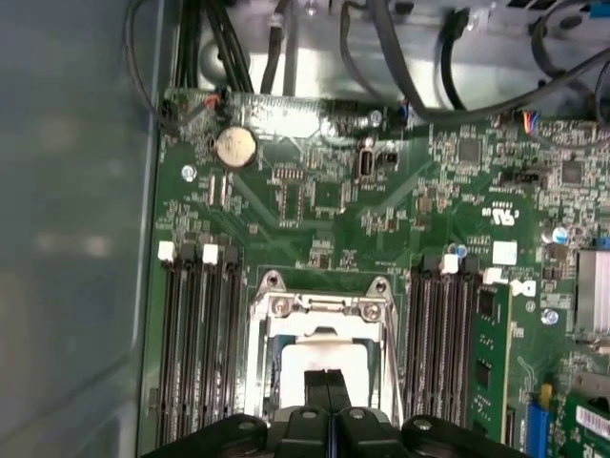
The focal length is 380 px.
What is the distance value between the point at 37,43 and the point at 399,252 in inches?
6.59

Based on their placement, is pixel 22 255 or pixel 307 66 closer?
pixel 22 255

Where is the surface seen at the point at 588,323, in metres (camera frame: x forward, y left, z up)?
(0.192, -0.146, -0.047)

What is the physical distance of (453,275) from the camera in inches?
7.40

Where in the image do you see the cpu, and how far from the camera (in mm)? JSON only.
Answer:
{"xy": [292, 371], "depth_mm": 182}

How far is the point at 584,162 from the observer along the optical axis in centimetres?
20.4

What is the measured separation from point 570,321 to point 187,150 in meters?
0.222

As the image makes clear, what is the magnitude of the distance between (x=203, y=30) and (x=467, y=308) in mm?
208

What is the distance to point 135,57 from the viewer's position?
0.164 meters

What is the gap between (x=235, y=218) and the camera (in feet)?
0.637

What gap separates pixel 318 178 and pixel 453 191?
0.072m

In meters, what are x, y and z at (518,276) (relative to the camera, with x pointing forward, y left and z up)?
(0.200, -0.115, -0.023)

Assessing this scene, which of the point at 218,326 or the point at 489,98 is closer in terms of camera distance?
the point at 218,326

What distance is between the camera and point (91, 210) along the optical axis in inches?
5.38

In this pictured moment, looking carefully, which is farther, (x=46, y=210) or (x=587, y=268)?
(x=587, y=268)

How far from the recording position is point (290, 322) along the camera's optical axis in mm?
188

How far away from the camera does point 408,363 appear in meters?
0.193

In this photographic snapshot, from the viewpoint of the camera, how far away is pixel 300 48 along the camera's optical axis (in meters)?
0.213
